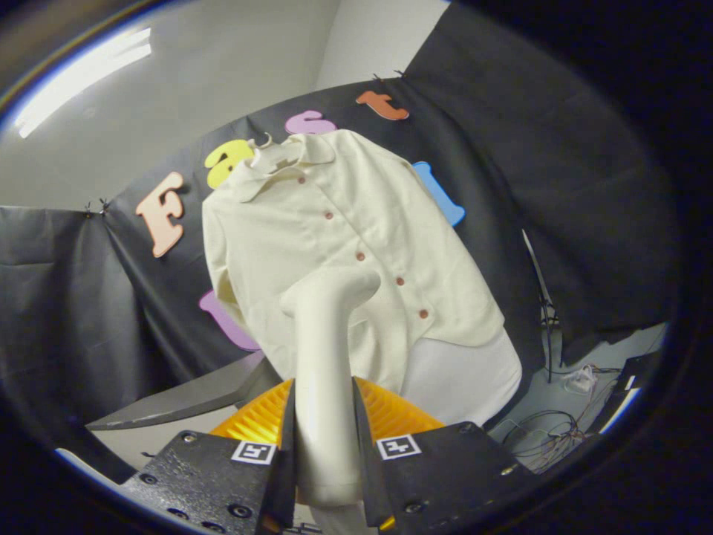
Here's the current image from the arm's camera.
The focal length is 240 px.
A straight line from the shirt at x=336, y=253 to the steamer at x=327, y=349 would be twenty-nine centimetres long.
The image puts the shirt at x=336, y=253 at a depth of forty-one centimetres.
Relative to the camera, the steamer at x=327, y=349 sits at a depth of thirteen centimetres.
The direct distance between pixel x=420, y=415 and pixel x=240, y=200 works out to forty-seven centimetres.
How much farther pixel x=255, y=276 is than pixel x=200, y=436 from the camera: thirty-three centimetres.
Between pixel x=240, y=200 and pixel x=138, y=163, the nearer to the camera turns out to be pixel x=240, y=200.
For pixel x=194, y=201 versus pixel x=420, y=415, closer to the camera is pixel x=420, y=415.
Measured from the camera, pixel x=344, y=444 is eight centimetres away.
